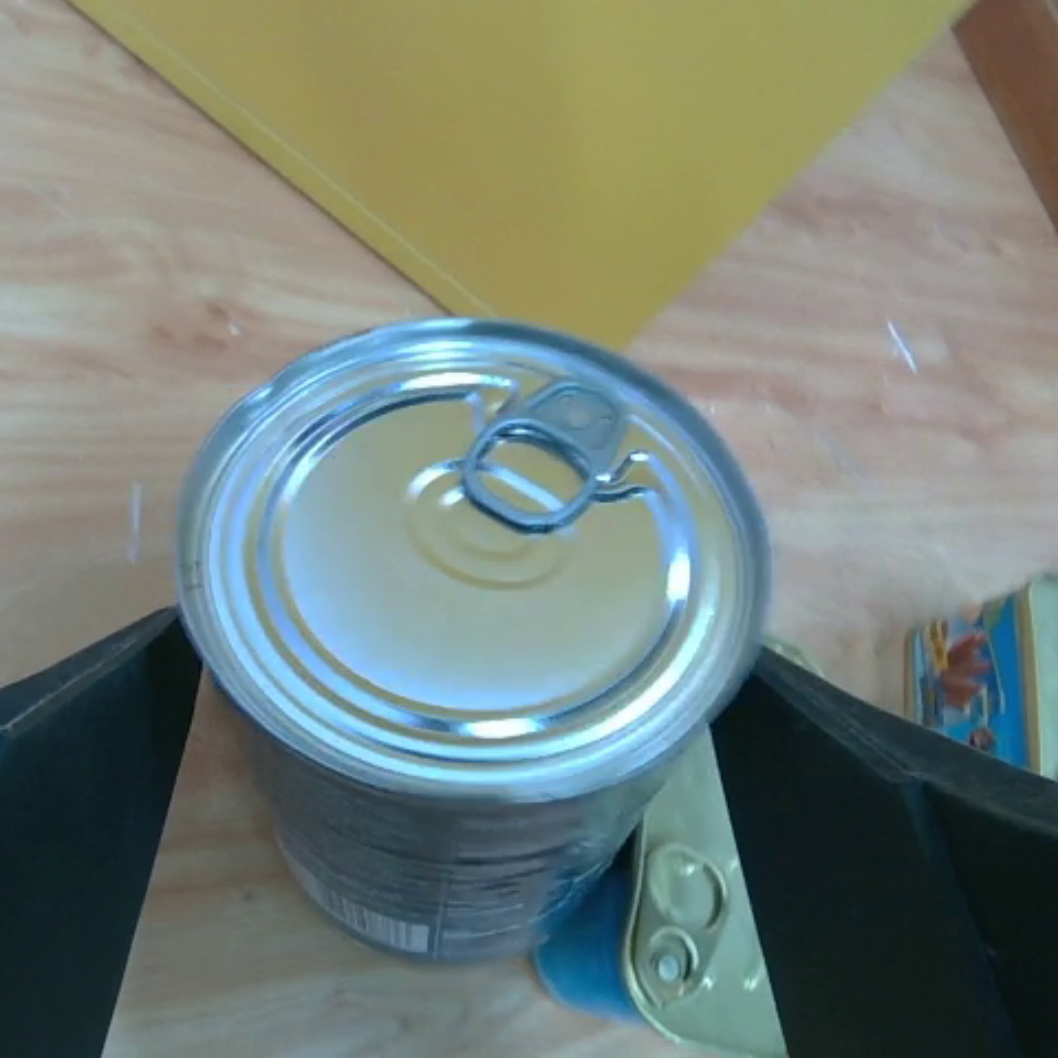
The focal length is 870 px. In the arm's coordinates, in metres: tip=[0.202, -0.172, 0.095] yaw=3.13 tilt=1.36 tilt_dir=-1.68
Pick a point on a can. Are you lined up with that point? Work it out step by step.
Can: pixel (472, 552)
Where the gripper would land, going straight down: (450, 644)
Offset right in the picture: about -0.011 m (measured parallel to the ground, though from here the point appears right of the landing spot)
Offset up in the picture: about 0.001 m
Picture right, in the arm's axes = (cos(yaw), sin(yaw)) = (cos(3.13), sin(3.13)) = (-1.000, 0.012)
Picture up, in the arm's axes = (-sin(yaw), cos(yaw)) = (-0.012, -1.000)
Move = offset right * picture right + offset up * picture up = -0.011 * (-1.000, 0.012) + 0.001 * (-0.012, -1.000) = (0.011, -0.001) m
New position = tip + move = (0.202, -0.172) + (0.011, -0.001) = (0.213, -0.173) m
Distance to move = sqrt(0.011^2 + (-0.001)^2) = 0.011 m
Lined up (within 0.02 m)? 0.011 < 0.02, so yes
